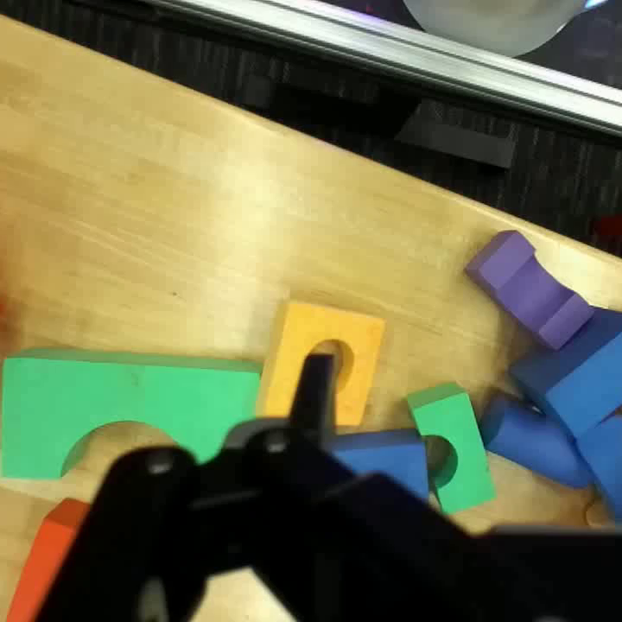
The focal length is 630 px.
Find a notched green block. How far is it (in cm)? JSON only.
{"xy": [468, 450], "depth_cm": 42.0}
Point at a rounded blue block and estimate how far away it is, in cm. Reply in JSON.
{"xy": [532, 441], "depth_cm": 42.0}
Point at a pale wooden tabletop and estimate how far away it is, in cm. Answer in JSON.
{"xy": [143, 207], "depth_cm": 42.2}
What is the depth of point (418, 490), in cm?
42.0
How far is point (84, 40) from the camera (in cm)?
135.5
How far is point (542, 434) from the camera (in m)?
0.422
